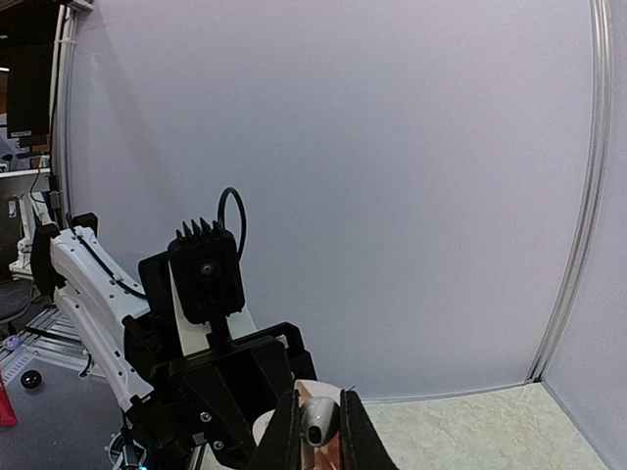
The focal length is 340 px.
measured depth of the spot at [266, 115]:
0.492 metres
depth to the spot at [454, 300]:
0.591 metres
3D distance between the spot at [464, 332] and the spot at [454, 300]:
0.087 metres
the spot at [339, 372] depth value:
0.629 metres
lens-to-spot at [313, 74] distance:
0.475 metres
farthest of the spot at [119, 38] and the spot at [464, 332]:
the spot at [464, 332]
